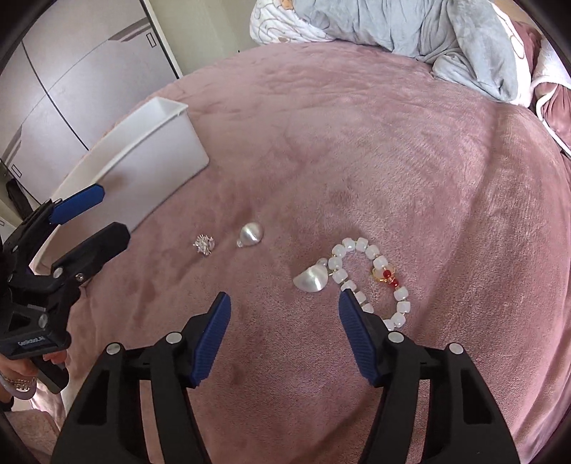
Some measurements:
(1) Which one is more in the foreground, the point at (281, 295) or the point at (140, 213)?
Solution: the point at (281, 295)
(2) Estimate depth: the point at (233, 248).
Solution: roughly 19.4 cm
(3) Judge whether the point at (250, 152) lies more than 50 cm away from the camera. Answer yes or no.
Solution: no
(4) Is the point at (284, 415) less than 7.4 cm out from the lens? Answer yes or no.
Solution: no
(5) Could you estimate how far the point at (394, 246) is from the camera?
Solution: roughly 15.6 cm
(6) Find the depth of the point at (365, 205).
Solution: roughly 18.0 cm
(7) Checking: how far is the point at (365, 205) from the point at (250, 152)?
Solution: roughly 16.8 cm
